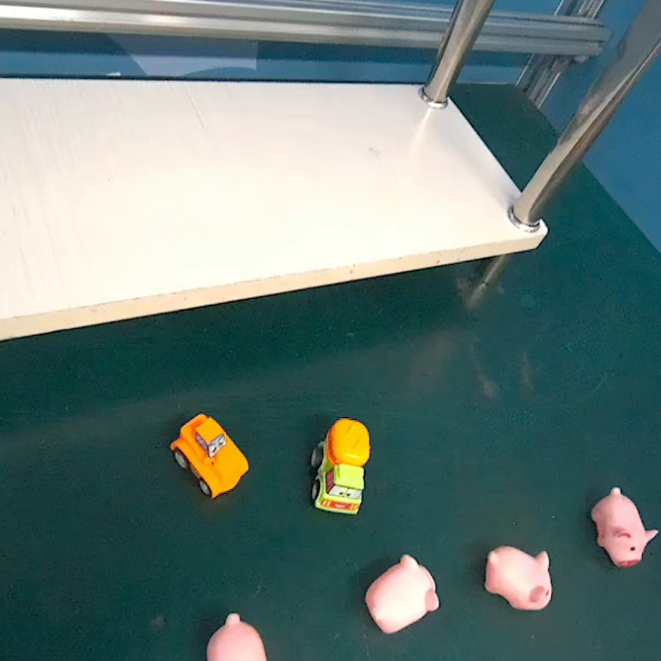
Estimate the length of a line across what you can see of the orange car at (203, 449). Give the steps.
Physical span ≈ 4.5 cm
Edge pixels: (183, 427), (235, 485)
Span in pixels = √((235 - 183)² + (485 - 427)²) = 78 px
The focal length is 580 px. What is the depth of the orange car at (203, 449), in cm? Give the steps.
Depth = focal length · physical span / span in pixels = 580 · 4.5 / 78 = 33.5 cm
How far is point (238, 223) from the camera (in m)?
0.390
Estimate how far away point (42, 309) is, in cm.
31.2
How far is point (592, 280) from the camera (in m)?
0.594
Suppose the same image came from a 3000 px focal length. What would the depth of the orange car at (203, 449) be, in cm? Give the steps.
Depth = focal length · physical span / span in pixels = 3000 · 4.5 / 78 = 173.1 cm
